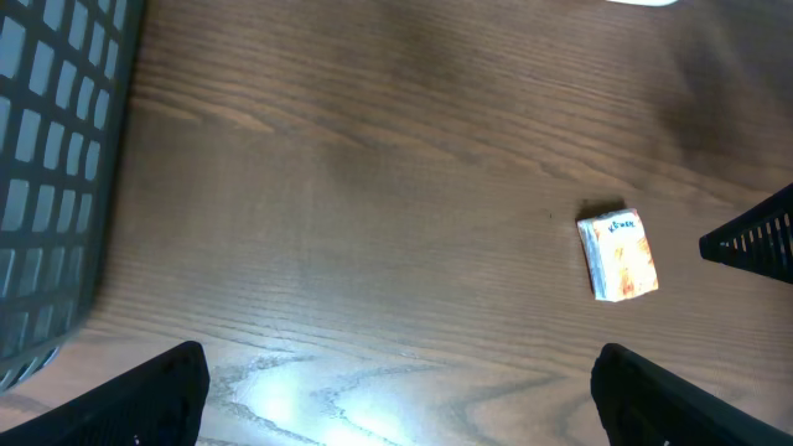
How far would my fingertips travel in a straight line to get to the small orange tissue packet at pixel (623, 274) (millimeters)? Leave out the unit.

318

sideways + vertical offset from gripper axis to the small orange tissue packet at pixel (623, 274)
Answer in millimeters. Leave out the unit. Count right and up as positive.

(194, -120)

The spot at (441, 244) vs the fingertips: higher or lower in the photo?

higher

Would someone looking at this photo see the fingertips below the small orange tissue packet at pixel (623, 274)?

yes

